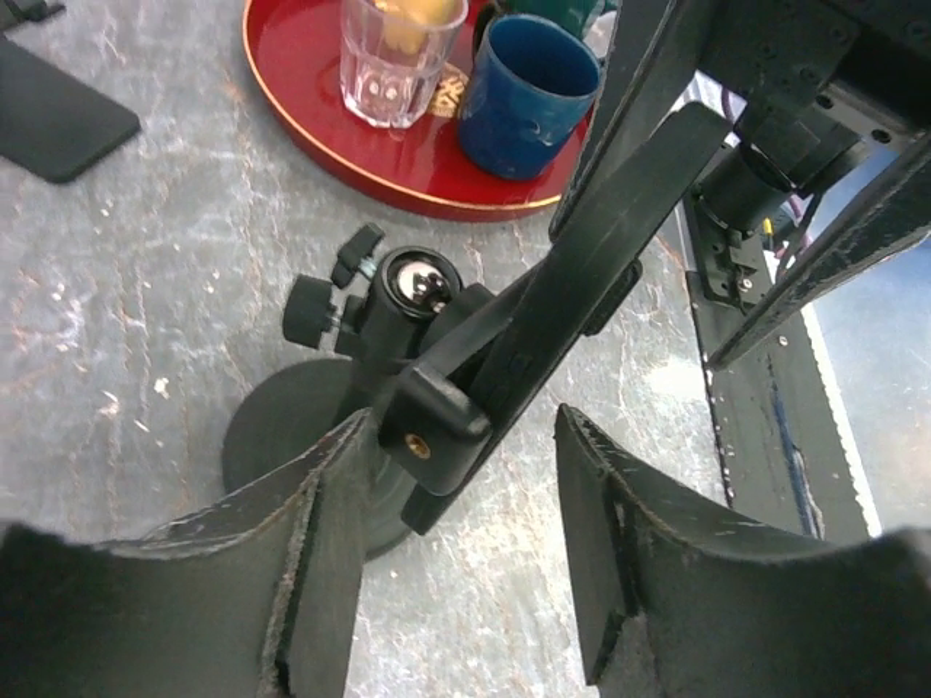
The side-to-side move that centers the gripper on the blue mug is 40 mm right.
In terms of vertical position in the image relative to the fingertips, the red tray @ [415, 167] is further up.
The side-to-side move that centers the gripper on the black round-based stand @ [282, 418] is 97 mm left.
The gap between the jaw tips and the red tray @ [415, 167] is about 317 mm.
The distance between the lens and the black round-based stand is 295 mm.
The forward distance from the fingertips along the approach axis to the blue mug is 287 mm.
